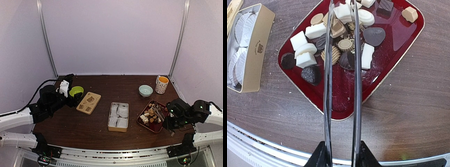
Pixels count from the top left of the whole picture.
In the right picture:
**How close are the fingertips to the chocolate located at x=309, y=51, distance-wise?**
5.7 in, roughly.

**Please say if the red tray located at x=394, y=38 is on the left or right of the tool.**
Looks like right.

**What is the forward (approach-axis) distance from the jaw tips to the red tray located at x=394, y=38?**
About 4.9 in.

